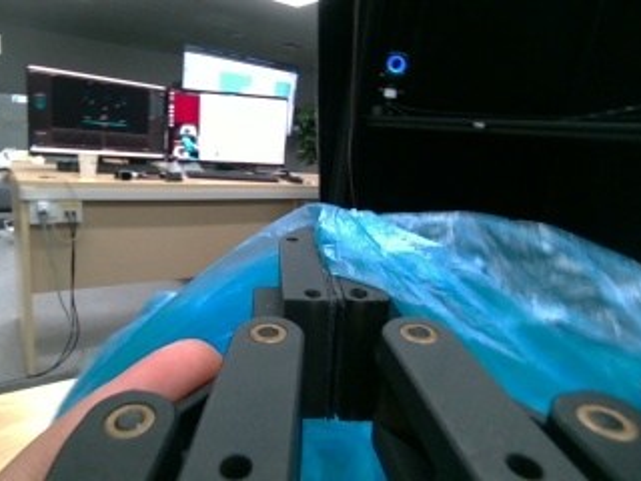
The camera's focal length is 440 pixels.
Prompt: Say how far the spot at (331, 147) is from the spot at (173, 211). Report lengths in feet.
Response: 2.2

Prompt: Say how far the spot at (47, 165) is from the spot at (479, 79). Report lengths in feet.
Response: 5.7

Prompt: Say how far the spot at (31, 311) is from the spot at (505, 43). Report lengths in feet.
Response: 6.0

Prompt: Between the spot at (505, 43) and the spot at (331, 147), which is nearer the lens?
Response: spot at (505, 43)

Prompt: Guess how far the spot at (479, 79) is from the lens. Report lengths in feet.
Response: 4.5

